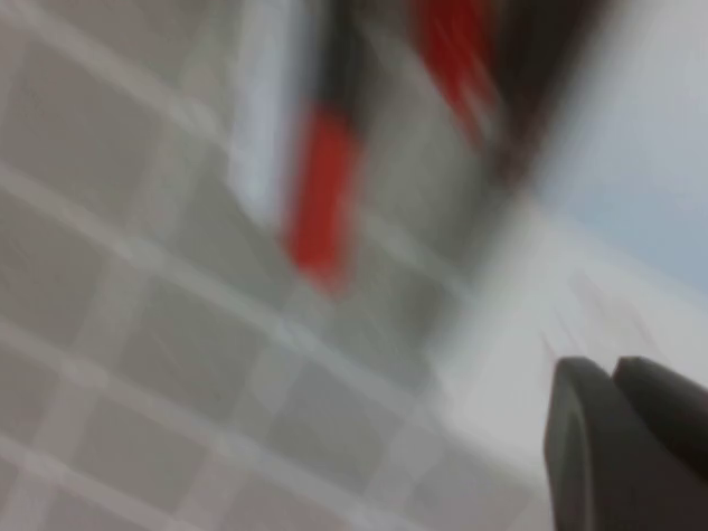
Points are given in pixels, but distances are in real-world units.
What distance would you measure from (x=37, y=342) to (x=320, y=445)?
0.307 ft

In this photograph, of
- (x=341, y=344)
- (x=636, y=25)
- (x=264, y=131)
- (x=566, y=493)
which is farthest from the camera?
(x=341, y=344)

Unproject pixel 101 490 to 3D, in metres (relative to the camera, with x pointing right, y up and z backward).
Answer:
(-0.084, -0.075, -0.224)

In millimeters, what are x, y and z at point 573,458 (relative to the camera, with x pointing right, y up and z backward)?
(33, -29, -102)

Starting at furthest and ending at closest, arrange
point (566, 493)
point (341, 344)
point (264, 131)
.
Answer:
point (341, 344) → point (264, 131) → point (566, 493)

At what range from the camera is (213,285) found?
20.1cm

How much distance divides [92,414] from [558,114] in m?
0.17

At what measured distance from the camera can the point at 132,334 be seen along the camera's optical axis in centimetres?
20.6

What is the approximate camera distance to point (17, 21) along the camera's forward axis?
17.7cm

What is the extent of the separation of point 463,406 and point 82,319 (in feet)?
0.39

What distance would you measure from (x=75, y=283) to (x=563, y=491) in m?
0.15

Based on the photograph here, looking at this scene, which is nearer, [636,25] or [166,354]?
[636,25]

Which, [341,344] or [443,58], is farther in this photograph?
[341,344]

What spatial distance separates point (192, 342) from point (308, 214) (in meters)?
0.06

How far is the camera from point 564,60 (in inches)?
6.61

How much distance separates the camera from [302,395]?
0.21m

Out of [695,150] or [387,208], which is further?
[387,208]

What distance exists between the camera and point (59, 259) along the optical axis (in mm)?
198

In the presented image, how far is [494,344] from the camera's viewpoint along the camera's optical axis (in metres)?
0.19

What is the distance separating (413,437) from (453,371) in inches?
1.08

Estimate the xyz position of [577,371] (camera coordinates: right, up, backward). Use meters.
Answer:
(0.034, -0.016, -0.103)

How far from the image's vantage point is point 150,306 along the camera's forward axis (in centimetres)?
20.3

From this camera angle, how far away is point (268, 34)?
0.18 m
